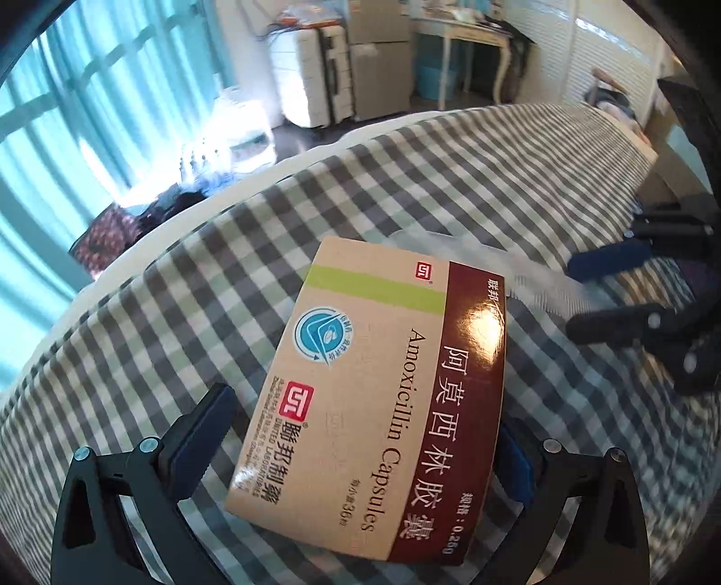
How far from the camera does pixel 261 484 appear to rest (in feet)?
0.224

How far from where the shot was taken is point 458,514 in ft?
0.200

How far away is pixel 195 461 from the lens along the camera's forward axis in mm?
68

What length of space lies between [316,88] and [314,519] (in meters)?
1.533

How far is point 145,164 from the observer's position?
3.798 feet

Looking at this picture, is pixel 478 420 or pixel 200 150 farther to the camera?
pixel 200 150

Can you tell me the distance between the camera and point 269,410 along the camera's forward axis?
0.078m

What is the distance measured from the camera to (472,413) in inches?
2.98

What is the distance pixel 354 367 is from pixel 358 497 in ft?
0.131

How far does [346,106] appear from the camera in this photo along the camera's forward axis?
1233mm

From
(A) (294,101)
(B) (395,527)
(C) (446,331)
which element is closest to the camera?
(B) (395,527)

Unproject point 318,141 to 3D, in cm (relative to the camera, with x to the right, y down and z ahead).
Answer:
(-16.3, -84.7, 122.9)

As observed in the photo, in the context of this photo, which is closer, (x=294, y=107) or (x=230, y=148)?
(x=230, y=148)

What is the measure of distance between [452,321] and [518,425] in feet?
0.144

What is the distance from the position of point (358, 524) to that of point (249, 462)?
0.037 metres

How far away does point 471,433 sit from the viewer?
73 mm

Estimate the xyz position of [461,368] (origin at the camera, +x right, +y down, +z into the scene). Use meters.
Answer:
(0.035, 0.019, 0.082)
